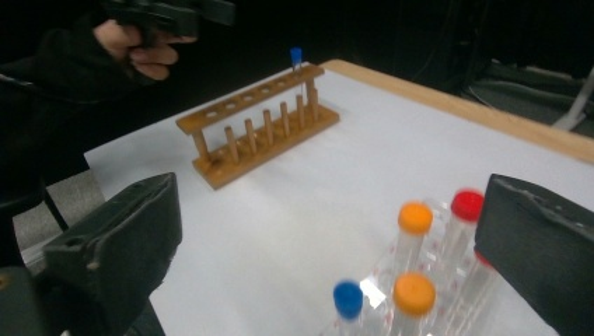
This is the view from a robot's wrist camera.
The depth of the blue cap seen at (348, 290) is 6.6 inches.
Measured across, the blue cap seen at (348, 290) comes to 0.6 inches.
